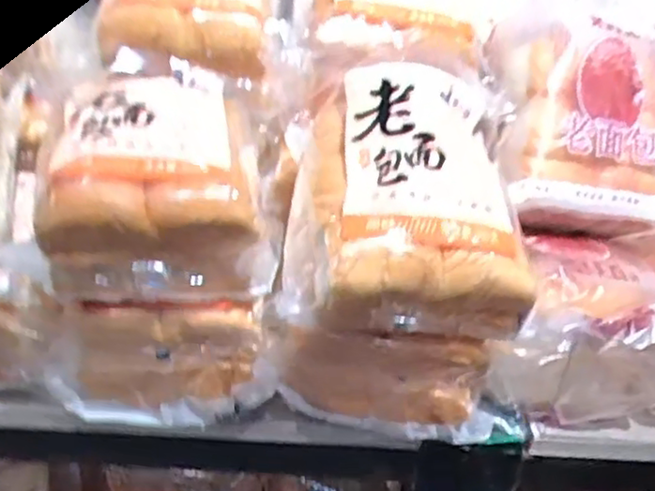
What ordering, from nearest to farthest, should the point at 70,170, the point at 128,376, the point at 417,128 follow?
the point at 70,170
the point at 417,128
the point at 128,376

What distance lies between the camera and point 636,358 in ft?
1.68

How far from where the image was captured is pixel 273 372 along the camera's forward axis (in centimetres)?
50.5

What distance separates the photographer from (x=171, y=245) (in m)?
0.45

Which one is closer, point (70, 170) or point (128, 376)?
point (70, 170)

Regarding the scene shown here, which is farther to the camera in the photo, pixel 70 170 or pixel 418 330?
pixel 418 330

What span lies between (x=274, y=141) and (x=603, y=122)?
0.893 ft

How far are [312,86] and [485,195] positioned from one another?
0.18 metres

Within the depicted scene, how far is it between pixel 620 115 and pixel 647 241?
0.12m

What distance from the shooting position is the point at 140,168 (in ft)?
1.41

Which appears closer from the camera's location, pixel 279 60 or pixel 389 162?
pixel 389 162

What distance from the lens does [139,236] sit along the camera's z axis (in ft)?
1.43

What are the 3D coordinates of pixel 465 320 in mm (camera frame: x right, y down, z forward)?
(93, 51, 465)

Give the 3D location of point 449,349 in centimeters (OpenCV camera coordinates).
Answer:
(8.6, 7.2, 48.4)

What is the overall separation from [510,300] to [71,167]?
29.0 centimetres

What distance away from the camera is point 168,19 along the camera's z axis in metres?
0.52

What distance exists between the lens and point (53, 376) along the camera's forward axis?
0.51 metres

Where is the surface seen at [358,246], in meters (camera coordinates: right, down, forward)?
(0.019, 0.001, 0.429)

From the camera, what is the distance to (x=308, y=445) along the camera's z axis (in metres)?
0.55

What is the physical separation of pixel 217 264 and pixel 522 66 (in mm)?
329

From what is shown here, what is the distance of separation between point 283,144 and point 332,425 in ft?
0.75

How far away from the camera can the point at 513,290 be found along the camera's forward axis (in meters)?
0.45

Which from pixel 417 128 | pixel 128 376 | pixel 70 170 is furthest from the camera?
pixel 128 376
